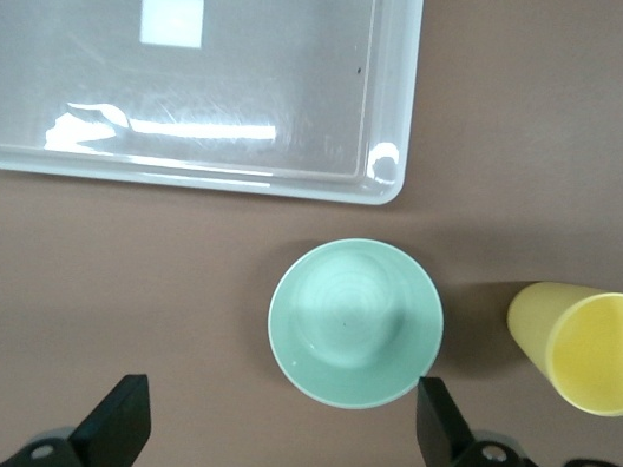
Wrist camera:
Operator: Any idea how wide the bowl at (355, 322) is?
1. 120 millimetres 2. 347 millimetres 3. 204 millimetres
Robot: 1.
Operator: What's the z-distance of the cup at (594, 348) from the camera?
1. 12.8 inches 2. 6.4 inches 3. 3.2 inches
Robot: 1.
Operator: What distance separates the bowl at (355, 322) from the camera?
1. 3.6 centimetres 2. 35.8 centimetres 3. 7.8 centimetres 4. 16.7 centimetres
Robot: 2.
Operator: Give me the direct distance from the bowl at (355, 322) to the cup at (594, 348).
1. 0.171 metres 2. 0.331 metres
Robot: 1.
